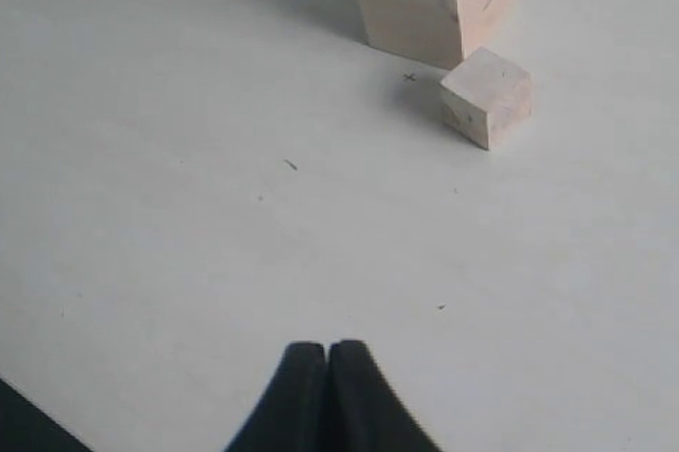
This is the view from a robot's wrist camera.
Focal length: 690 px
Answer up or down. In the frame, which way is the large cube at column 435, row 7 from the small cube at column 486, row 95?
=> up
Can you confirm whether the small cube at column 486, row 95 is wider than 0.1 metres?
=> no
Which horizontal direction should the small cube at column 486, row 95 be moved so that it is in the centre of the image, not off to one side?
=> left
